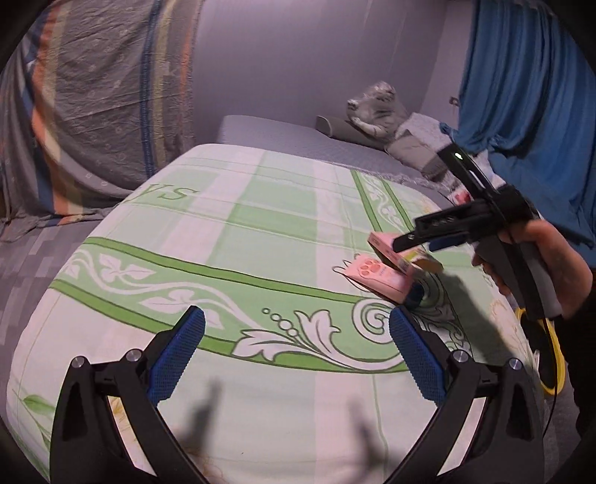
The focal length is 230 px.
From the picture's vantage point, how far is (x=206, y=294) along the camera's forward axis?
7.86 inches

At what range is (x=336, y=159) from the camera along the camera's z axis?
3.606 feet

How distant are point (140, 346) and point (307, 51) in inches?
77.75

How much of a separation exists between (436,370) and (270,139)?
1.237 m

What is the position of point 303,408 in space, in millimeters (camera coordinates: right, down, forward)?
(4, 123, 135)

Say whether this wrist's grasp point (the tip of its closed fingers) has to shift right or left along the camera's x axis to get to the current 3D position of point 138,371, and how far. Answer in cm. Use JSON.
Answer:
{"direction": "left", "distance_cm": 5.6}

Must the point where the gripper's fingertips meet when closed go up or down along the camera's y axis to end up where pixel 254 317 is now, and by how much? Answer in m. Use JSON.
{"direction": "down", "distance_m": 0.033}

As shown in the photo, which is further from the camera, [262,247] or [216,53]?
[216,53]

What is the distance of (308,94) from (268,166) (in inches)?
60.55

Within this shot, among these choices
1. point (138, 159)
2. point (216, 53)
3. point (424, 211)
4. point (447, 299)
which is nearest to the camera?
point (447, 299)

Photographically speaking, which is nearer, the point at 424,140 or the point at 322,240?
the point at 322,240

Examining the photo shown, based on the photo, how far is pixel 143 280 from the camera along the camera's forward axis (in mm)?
188

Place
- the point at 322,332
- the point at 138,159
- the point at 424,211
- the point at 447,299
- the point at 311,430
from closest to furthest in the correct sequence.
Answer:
the point at 311,430
the point at 322,332
the point at 447,299
the point at 424,211
the point at 138,159

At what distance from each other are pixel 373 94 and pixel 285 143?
975 mm

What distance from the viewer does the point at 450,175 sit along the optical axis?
1358 millimetres

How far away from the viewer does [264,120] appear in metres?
1.566

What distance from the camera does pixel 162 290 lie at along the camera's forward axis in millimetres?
188

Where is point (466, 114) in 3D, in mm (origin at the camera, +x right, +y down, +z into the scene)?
(1423, -1073, 1309)

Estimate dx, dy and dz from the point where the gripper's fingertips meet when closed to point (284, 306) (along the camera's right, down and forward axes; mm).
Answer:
(-13, 27, 81)

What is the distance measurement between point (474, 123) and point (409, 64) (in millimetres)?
896

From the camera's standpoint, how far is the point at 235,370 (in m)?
0.150

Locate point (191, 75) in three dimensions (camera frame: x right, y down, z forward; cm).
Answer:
(-60.3, -94.1, 93.2)

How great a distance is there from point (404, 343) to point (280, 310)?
5.31 inches

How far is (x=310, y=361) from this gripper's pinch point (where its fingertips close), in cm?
7.7

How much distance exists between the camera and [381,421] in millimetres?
132

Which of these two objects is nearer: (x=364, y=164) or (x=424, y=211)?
(x=424, y=211)

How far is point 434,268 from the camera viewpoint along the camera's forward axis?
0.261 m
